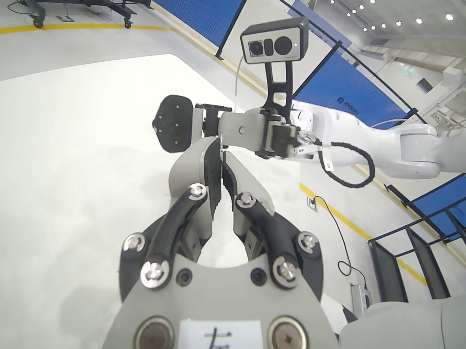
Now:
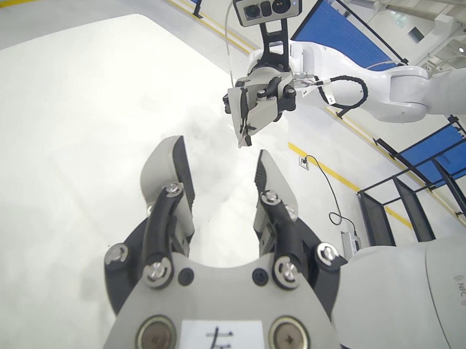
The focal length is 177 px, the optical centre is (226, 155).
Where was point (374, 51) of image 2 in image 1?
[383, 99]
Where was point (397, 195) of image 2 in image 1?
[411, 247]
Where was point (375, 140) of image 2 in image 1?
[386, 186]
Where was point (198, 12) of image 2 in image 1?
[220, 55]
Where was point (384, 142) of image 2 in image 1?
[395, 188]
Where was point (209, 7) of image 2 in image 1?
[230, 52]
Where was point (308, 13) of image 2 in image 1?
[319, 63]
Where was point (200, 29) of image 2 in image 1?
[221, 69]
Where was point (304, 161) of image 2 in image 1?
[313, 201]
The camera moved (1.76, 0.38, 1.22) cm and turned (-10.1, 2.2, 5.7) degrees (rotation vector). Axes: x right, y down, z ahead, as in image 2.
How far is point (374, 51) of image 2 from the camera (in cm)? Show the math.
Same point in image 1: (383, 99)
Lens distortion: too large to triangulate
Estimated depth ≈ 232.0 cm
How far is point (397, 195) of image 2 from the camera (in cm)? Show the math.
Same point in image 1: (411, 247)
Lens distortion: too large to triangulate
Estimated depth ≈ 246.5 cm
